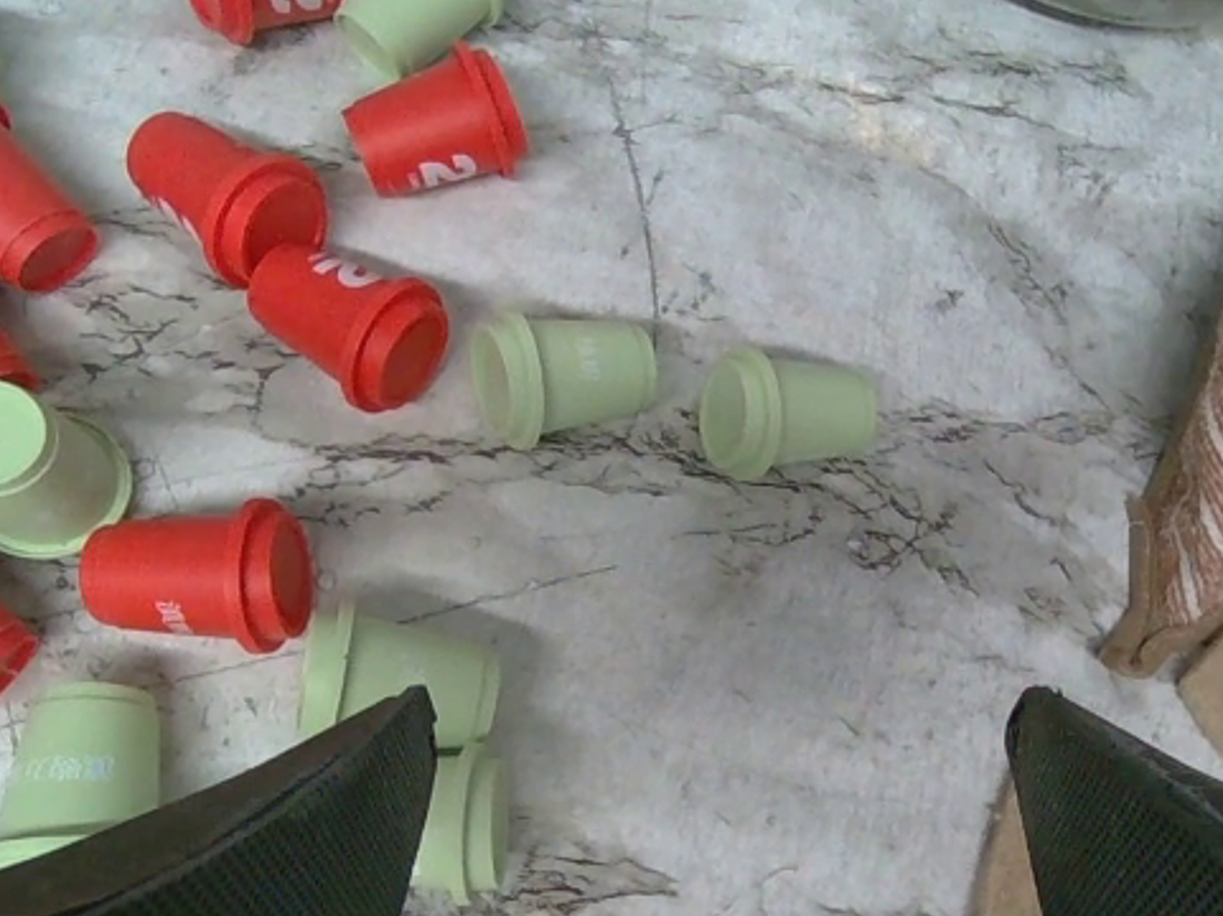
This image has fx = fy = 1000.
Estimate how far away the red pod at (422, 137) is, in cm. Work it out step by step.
Real span ≈ 4.4 cm
Endpoints: (363, 164), (512, 97)
Span in pixels = √((512 - 363)² + (164 - 97)²) = 163 px
Depth = focal length · real span / span in pixels = 1000 · 4.4 / 163 = 27.0 cm
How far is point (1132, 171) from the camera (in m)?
0.360
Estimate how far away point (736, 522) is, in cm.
28.8
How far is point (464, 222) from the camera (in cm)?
29.2
